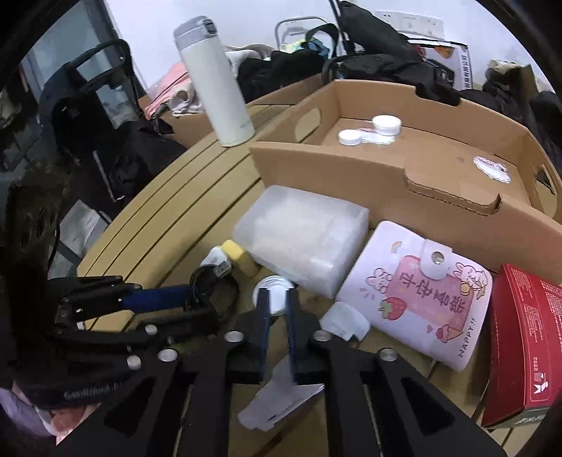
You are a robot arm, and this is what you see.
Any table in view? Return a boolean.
True
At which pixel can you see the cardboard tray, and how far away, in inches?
column 415, row 183, 4.1 inches
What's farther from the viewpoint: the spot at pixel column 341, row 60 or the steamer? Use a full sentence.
I can't see the steamer here.
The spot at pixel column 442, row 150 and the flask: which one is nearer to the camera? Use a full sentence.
Of the spot at pixel column 442, row 150 and the flask, the shallower in depth is the spot at pixel column 442, row 150.
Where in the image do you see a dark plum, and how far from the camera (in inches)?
This image doesn't seem to have a dark plum in it.
